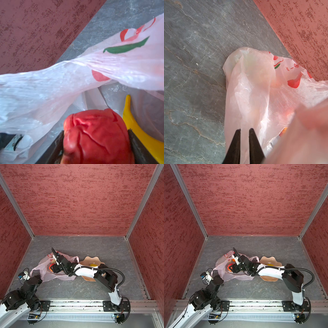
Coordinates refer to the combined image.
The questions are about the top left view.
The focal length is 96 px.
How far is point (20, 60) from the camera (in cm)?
38.0
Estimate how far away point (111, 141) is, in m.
0.071
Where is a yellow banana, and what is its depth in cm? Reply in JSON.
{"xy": [145, 135], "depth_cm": 15.5}
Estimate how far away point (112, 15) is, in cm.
34.8
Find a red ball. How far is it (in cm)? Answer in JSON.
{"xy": [93, 148], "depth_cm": 6.6}
